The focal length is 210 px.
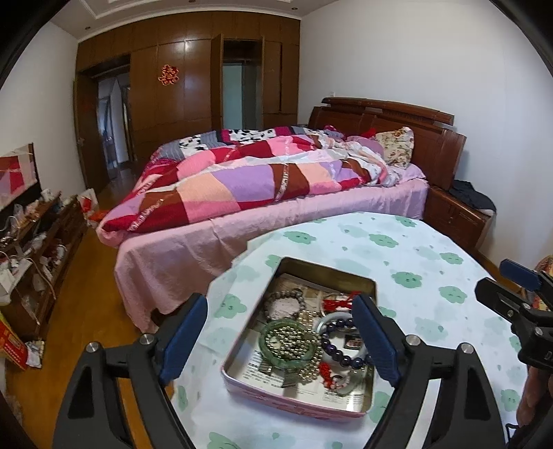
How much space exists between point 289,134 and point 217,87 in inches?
53.28

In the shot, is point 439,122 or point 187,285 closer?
point 187,285

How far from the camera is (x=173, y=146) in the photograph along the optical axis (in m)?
1.513

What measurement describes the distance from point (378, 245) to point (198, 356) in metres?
0.391

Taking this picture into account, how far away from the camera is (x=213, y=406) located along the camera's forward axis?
16.6 cm

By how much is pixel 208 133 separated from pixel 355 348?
2081mm

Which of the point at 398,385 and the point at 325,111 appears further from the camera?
the point at 325,111

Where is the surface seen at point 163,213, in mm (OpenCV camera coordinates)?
(-428, -93, 705)

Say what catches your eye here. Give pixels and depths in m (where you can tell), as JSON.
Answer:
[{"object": "grey bead bracelet", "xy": [285, 303]}, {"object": "green bangle", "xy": [289, 345]}, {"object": "table", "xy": [432, 276], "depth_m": 0.334}]

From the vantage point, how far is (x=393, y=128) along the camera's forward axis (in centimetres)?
149.2

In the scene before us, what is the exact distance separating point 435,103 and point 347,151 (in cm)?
104.9

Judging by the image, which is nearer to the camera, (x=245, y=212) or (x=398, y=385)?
(x=398, y=385)

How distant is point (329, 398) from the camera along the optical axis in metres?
0.178

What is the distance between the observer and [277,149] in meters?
1.147

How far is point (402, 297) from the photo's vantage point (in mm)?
305

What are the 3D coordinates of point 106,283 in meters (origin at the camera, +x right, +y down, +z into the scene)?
(-1.150, 0.299, 1.048)

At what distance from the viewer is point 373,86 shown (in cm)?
169.2

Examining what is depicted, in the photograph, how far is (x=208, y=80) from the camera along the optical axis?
2.293m
